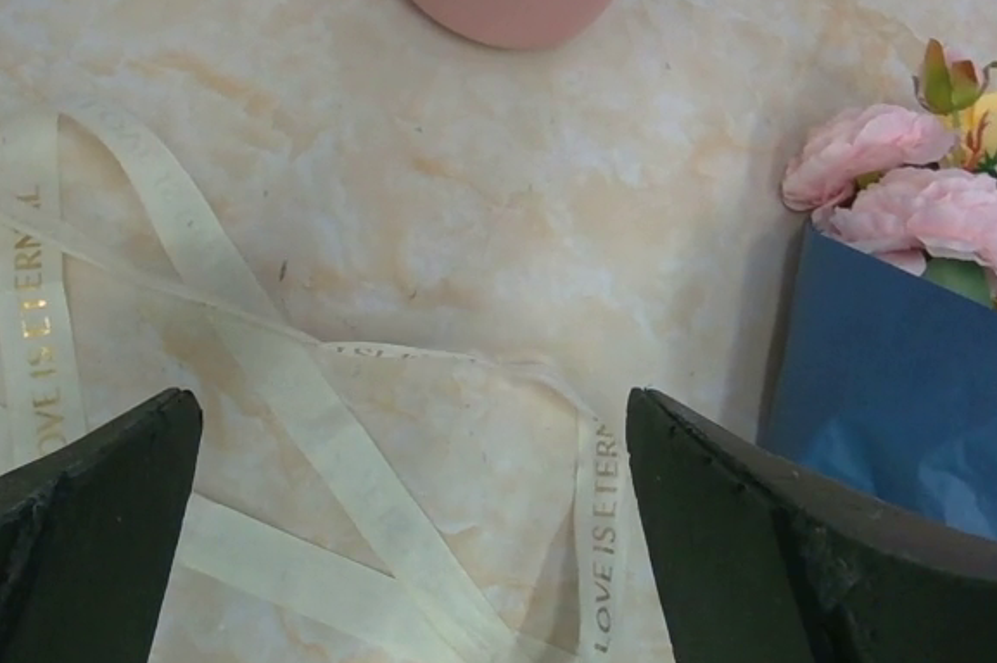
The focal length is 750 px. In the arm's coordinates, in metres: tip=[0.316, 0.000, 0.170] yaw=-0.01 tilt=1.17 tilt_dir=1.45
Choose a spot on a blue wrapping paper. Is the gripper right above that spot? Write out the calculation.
Blue wrapping paper: pixel (954, 411)
Going straight down, the gripper lands at: (310, 468)
Error right in the image ≈ 0.210 m
Error up in the image ≈ 0.017 m
Image right, in the arm's axes = (cos(yaw), sin(yaw)) = (cos(-0.01), sin(-0.01)) = (1.000, -0.010)
Image up, in the arm's axes = (-sin(yaw), cos(yaw)) = (0.010, 1.000)
Move = error right × image right + error up × image up = 0.210 × (1.000, -0.010) + 0.017 × (0.010, 1.000) = (0.210, 0.015) m
Goal = tip + move = (0.316, 0.000) + (0.210, 0.015) = (0.526, 0.015) m
Distance to move = √(0.210² + 0.015²) = 0.211 m
Lined up (within 0.02 m)? 0.211 ≥ 0.02, so no
